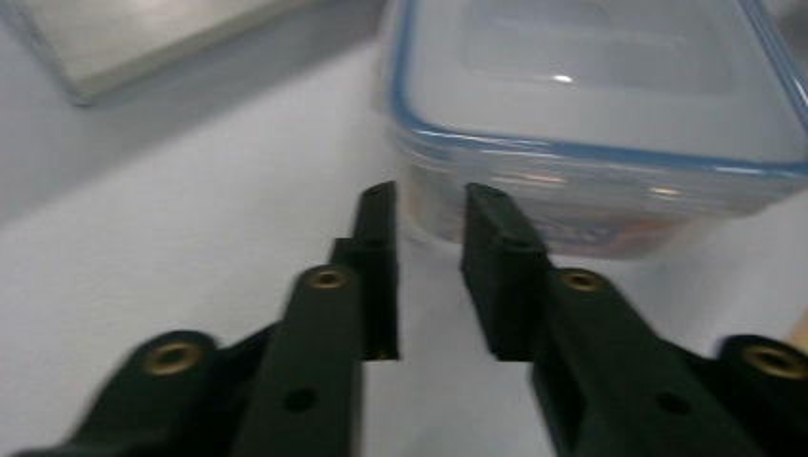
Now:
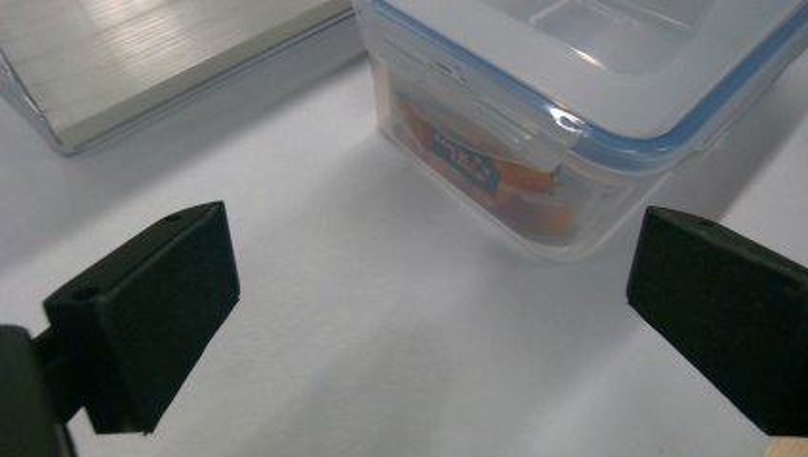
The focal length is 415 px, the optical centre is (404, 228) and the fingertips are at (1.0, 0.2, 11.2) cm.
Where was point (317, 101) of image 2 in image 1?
[328, 73]
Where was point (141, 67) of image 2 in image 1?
[158, 25]
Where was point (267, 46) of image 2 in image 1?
[282, 14]
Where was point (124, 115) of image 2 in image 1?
[139, 71]
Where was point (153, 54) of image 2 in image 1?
[170, 13]
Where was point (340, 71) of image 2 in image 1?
[349, 45]
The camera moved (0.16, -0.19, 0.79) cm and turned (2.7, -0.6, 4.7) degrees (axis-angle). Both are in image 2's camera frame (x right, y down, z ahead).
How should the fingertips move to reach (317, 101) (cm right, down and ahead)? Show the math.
Match in image 1: (328, 73)
Lens distortion: small
Without the rotation = (328, 73) rotated by (-2.7, 0.6, -4.7) degrees = (322, 102)
Disparity in x = 322 - 317 = 5 px, too small to triangulate
Depth: about 21.3 cm
Right of the camera = (x - centre x) * depth / focal length = (317 - 404) * 21.3 / 415 = -4.5 cm
Down from the camera = (y - centre y) * depth / focal length = (101 - 228) * 21.3 / 415 = -6.5 cm
Offset = (right, down, depth) - fingertips = (-4.5, -6.5, 21.3) - (1.0, 0.2, 11.2) = (-5.5, -6.7, 10.1) cm
Between the fingers? no
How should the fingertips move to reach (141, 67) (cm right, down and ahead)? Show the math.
Match in image 1: (158, 25)
Lens distortion: small
Without the rotation = (158, 25) rotated by (-2.7, 0.6, -4.7) degrees = (154, 70)
Disparity in x = 154 - 141 = 13 px
Pixels from centre = 154 - 404 = -250 px
Depth = (focal length * move right - pixels from centre * move ahead) / disparity = (415 * 0.16 - (-250) * 0.79) / 13 = (66.4 - (-197.5)) / 13 = 263.9 / 13 = 20.3 cm
Right of the camera: about -13.0 cm
Down from the camera: about -8.0 cm
Offset = (right, down, depth) - fingertips = (-13.0, -8.0, 20.3) - (1.0, 0.2, 11.2) = (-14.0, -8.2, 9.1) cm
Between the fingers? no
